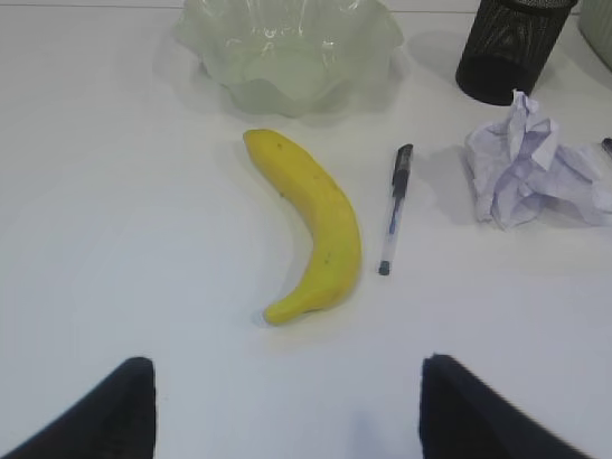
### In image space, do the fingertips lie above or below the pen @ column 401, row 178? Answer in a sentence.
In the photo, the fingertips are below the pen @ column 401, row 178.

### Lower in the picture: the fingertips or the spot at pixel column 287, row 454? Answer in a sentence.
The spot at pixel column 287, row 454 is lower in the picture.

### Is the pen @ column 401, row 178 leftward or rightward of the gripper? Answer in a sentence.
To grasp the pen @ column 401, row 178, the jaws have to slide right.

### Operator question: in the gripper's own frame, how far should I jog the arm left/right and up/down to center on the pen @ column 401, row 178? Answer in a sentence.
To line the gripper up with the pen @ column 401, row 178 in its own frame, it should move 103 millimetres to the right and 41 millimetres down.

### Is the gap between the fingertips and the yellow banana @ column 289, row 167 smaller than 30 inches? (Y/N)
Y

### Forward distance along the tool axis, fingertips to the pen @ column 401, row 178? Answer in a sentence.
Along the tool axis, the pen @ column 401, row 178 sits beyond the tool tip by 372 millimetres.

